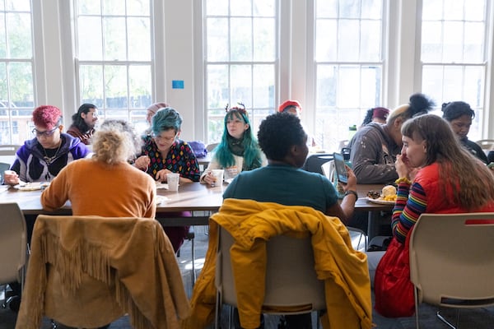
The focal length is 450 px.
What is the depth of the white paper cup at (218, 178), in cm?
290.4
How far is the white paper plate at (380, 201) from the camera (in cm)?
245.7
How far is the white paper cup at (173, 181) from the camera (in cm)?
280.7
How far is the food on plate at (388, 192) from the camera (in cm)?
254.1
